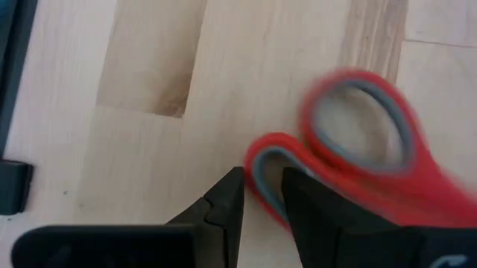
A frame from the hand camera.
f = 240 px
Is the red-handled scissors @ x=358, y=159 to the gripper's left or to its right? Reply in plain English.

The side of the gripper that the red-handled scissors @ x=358, y=159 is on is the right.

